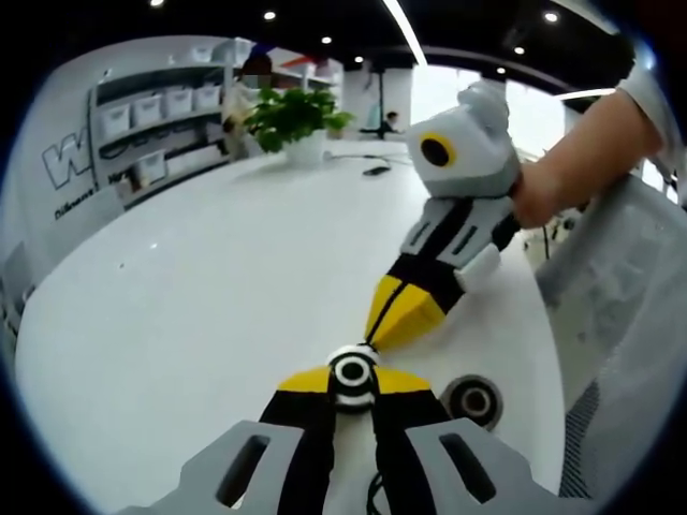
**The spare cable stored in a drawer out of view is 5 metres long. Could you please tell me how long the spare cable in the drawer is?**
The spare cable is 5 metres long.

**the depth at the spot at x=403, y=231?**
307 mm or so.

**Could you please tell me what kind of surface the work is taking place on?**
A white tabletop

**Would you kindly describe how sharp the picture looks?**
The picture is rather soft and slightly blurry, especially in the background.

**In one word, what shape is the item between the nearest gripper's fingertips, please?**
Round

